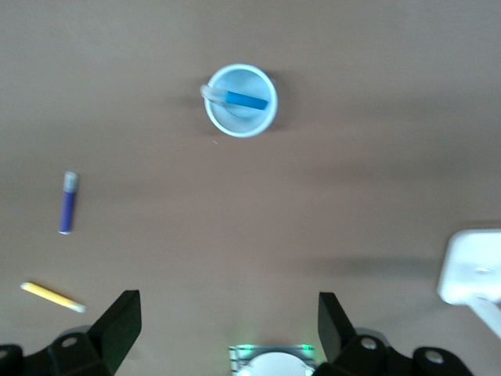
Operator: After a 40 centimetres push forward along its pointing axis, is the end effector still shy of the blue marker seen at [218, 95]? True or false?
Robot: false
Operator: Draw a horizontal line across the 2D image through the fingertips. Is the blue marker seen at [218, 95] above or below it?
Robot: above
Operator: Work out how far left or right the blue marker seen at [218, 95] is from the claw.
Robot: left by 3.0 centimetres
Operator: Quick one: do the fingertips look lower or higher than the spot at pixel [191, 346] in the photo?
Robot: higher
